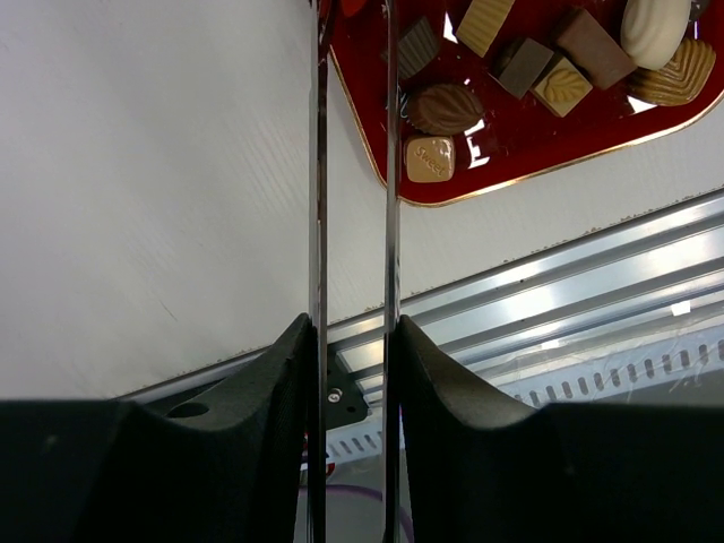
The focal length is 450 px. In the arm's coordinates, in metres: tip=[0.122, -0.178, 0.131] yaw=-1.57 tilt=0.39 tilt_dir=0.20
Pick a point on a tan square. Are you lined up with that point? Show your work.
Tan square: pixel (428, 153)
Going straight down, the gripper lands at: (372, 205)
Gap right in the picture ≈ 0.029 m
Gap up in the picture ≈ 0.035 m
Picture right, in the arm's axes = (cos(yaw), sin(yaw)) = (cos(-1.57), sin(-1.57)) = (0.001, -1.000)
Picture up, in the arm's axes = (-sin(yaw), cos(yaw)) = (1.000, 0.001)
Move = gap right × picture right + gap up × picture up = 0.029 × (0.001, -1.000) + 0.035 × (1.000, 0.001) = (0.035, -0.029) m
New position = tip + move = (0.122, -0.178) + (0.035, -0.029) = (0.157, -0.207) m
Length of the move = √(0.035² + (-0.029)²) = 0.045 m
Lined up (within 0.02 m)? 0.045 ≥ 0.02, so no
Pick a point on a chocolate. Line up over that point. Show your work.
Chocolate: pixel (589, 45)
Going straight down, the gripper lands at: (372, 205)
Gap right in the picture ≈ 0.093 m
Gap up in the picture ≈ 0.085 m
Picture right, in the arm's axes = (cos(yaw), sin(yaw)) = (cos(-1.57), sin(-1.57)) = (0.001, -1.000)
Picture up, in the arm's axes = (-sin(yaw), cos(yaw)) = (1.000, 0.001)
Move = gap right × picture right + gap up × picture up = 0.093 × (0.001, -1.000) + 0.085 × (1.000, 0.001) = (0.085, -0.093) m
New position = tip + move = (0.122, -0.178) + (0.085, -0.093) = (0.207, -0.271) m
Length of the move = √(0.085² + (-0.093)²) = 0.126 m
Lined up before moving (within 0.02 m)? 0.126 ≥ 0.02, so no
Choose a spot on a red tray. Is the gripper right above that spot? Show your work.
Red tray: pixel (524, 141)
Going straight down, the gripper lands at: (372, 205)
Gap right in the picture ≈ 0.078 m
Gap up in the picture ≈ 0.040 m
Picture right, in the arm's axes = (cos(yaw), sin(yaw)) = (cos(-1.57), sin(-1.57)) = (0.001, -1.000)
Picture up, in the arm's axes = (-sin(yaw), cos(yaw)) = (1.000, 0.001)
Move = gap right × picture right + gap up × picture up = 0.078 × (0.001, -1.000) + 0.040 × (1.000, 0.001) = (0.040, -0.078) m
New position = tip + move = (0.122, -0.178) + (0.040, -0.078) = (0.162, -0.256) m
Length of the move = √(0.040² + (-0.078)²) = 0.088 m
Lined up (within 0.02 m)? 0.088 ≥ 0.02, so no
